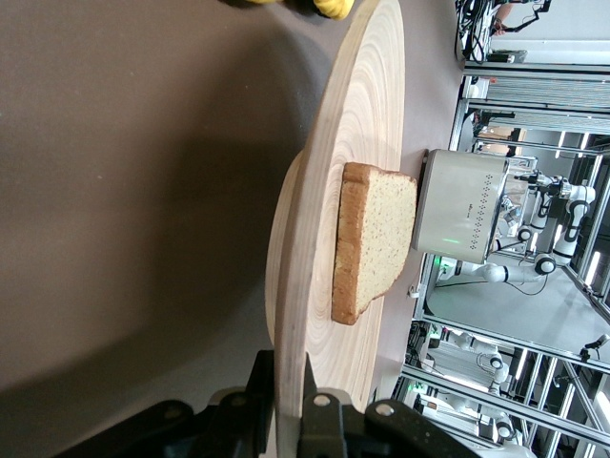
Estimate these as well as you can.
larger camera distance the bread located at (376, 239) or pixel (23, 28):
bread located at (376, 239)
